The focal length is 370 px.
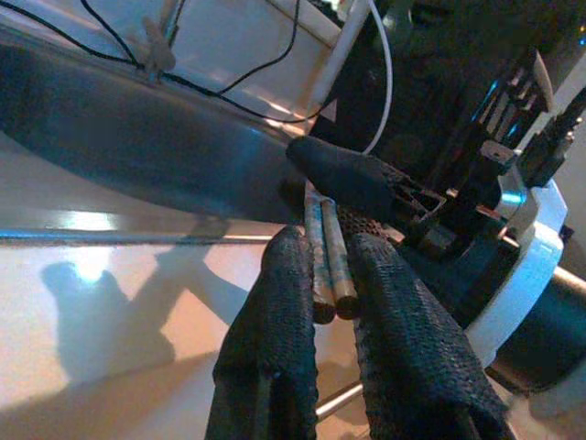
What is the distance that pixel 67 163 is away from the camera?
473 millimetres

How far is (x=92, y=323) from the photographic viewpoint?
12.7cm

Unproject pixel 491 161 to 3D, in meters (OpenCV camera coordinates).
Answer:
(0.068, -0.020, 0.129)

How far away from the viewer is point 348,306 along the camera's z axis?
80mm

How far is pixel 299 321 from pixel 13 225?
0.445 feet

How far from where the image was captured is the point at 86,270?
145 mm

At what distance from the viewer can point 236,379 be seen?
0.061m

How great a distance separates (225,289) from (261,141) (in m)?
0.491

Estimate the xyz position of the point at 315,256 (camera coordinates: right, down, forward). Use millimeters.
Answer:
(5, 10, 100)

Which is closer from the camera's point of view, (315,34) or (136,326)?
(136,326)

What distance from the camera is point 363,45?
0.667 m

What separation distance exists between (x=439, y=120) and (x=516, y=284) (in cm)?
53.5

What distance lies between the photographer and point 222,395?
60mm

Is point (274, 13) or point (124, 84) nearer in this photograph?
point (124, 84)

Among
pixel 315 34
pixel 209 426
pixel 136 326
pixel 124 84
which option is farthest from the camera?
pixel 315 34

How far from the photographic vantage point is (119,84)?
1.590ft

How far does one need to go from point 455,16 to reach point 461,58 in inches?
2.72

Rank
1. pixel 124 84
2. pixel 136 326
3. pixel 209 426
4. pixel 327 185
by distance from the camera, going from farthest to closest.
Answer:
pixel 124 84 → pixel 327 185 → pixel 136 326 → pixel 209 426

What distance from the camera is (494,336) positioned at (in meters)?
0.112

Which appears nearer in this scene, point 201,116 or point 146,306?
point 146,306

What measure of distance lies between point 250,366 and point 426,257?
0.311 feet

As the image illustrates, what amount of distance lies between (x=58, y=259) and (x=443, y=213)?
15.1cm

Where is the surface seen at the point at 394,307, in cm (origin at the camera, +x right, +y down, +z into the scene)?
(1.8, 1.6, 6.7)
